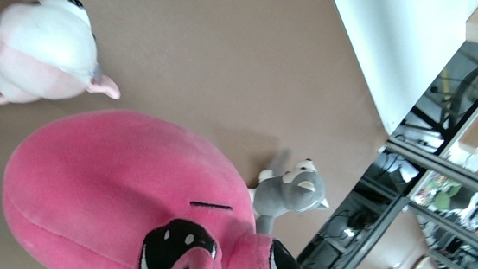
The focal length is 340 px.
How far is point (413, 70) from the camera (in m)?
1.093
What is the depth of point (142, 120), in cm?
23.9
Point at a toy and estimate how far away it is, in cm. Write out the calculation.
Location: (107, 198)
Opposite edges: (6, 168), (287, 258)
Apparent size = sqrt((287 - 6)^2 + (258 - 168)^2) = 295 px
True size ≈ 18.1 cm
Depth = focal length * true size / apparent size = 340 * 18.1 / 295 = 20.9 cm
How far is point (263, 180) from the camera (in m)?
0.892
